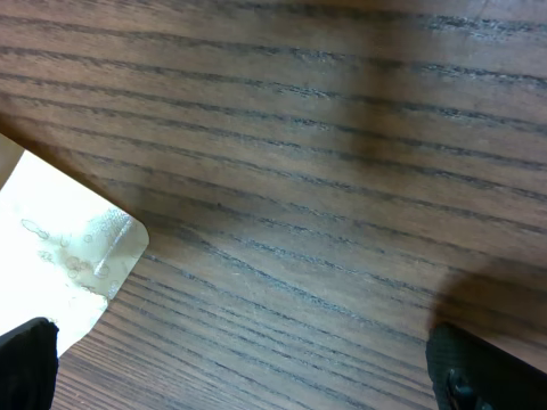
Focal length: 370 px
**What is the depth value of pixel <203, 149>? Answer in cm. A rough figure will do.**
10 cm

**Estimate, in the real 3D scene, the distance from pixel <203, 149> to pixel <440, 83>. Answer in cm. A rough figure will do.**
6 cm

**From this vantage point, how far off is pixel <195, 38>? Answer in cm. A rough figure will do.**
9 cm

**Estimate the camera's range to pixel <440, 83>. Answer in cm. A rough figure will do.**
8 cm

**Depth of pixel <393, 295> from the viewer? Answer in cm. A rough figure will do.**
10 cm

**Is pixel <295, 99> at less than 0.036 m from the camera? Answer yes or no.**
no

